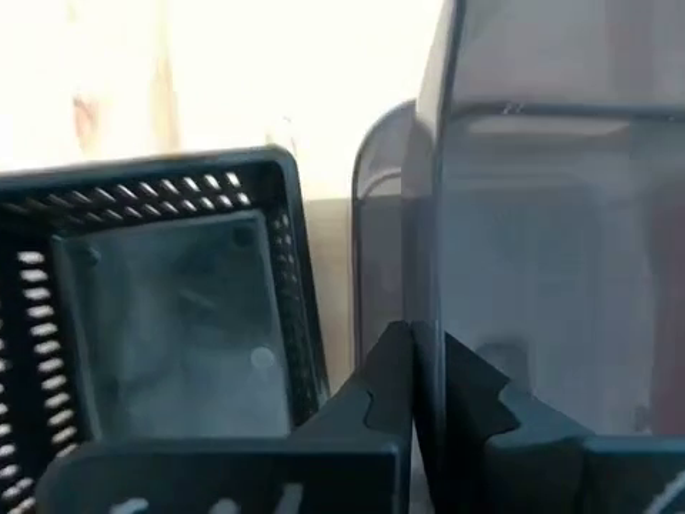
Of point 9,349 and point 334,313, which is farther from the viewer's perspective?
point 334,313

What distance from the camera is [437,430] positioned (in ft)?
0.254

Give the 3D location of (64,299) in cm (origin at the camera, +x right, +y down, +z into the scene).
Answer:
(-11.9, 1.8, 20.7)

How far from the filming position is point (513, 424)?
0.059 m

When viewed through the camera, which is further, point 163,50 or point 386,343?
point 163,50

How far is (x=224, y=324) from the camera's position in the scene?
22.4 cm

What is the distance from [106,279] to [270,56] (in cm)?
13.9

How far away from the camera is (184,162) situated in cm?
14.9

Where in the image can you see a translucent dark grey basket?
(607, 271)

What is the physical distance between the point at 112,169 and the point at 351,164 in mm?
137

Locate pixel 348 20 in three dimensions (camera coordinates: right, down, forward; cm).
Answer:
(0.4, -12.9, 25.2)

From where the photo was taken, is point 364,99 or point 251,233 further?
point 364,99

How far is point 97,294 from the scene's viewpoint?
213 millimetres

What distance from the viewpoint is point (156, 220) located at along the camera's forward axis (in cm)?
20.6

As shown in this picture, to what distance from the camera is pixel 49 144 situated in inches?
9.55

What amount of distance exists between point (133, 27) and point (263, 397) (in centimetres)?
19.8

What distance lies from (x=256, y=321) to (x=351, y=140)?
110 mm

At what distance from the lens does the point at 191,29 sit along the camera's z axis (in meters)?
0.245
